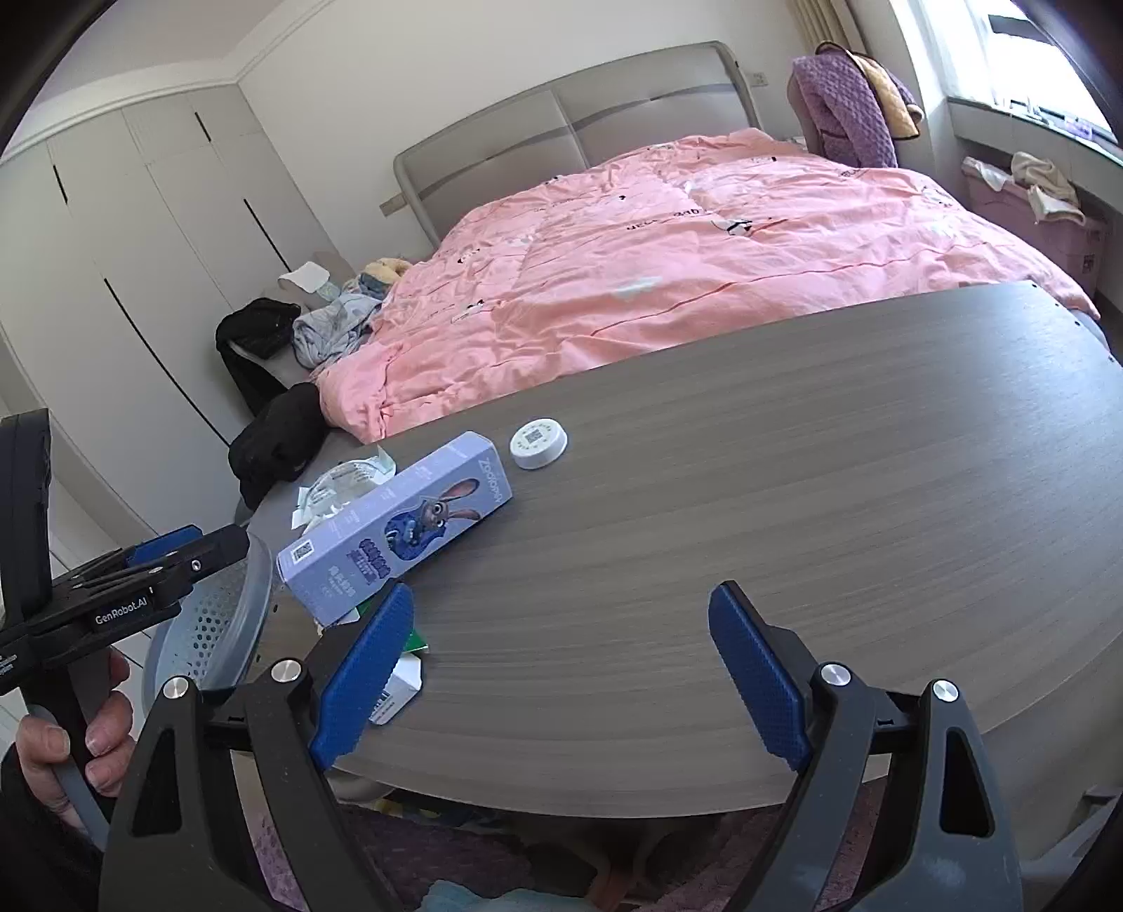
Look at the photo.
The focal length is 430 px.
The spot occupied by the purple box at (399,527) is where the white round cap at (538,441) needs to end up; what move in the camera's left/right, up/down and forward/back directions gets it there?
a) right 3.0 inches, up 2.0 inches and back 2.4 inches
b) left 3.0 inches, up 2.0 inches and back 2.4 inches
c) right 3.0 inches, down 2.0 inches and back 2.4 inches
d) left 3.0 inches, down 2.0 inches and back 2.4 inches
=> d
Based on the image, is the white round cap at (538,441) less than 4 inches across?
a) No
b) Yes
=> b
